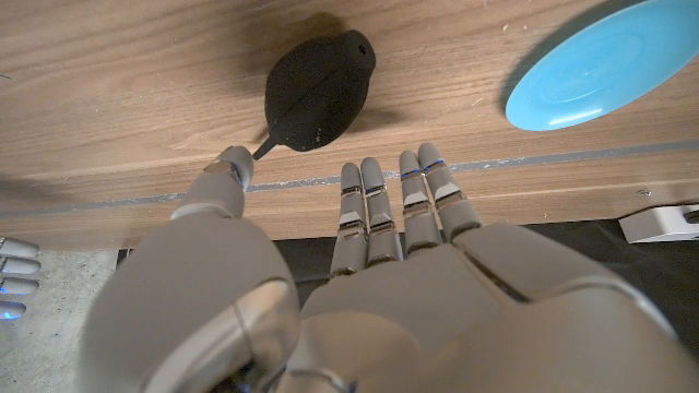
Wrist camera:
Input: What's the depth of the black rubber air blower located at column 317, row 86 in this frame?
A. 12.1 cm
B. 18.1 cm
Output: A
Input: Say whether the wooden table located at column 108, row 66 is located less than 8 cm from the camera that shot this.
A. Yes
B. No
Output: B
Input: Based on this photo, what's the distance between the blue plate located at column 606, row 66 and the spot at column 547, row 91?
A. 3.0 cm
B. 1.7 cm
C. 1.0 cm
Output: A
